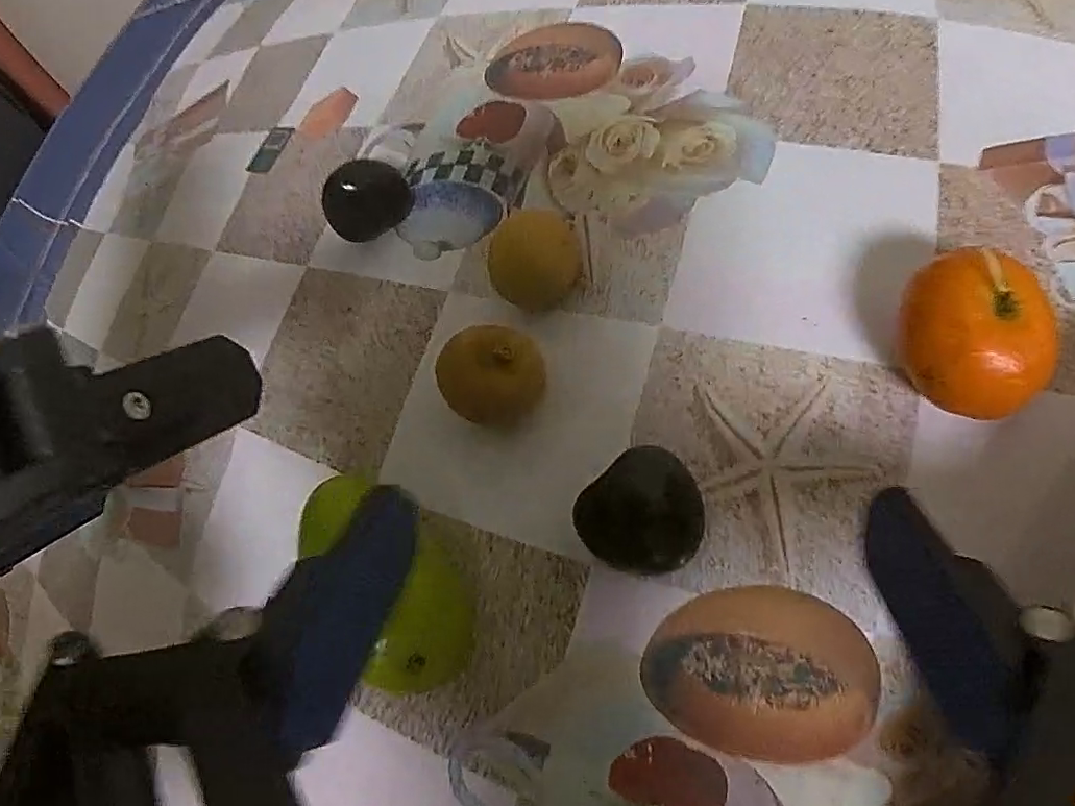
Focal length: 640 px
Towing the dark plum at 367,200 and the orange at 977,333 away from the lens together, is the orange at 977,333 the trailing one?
yes
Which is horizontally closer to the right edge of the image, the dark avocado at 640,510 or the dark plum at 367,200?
the dark avocado
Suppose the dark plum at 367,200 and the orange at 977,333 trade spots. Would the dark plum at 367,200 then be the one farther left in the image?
no
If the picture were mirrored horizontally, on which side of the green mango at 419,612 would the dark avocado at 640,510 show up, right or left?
left
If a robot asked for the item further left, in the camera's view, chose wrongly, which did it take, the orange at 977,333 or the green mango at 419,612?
the orange
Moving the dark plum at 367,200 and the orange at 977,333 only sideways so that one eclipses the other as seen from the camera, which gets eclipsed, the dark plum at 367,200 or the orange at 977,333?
the dark plum
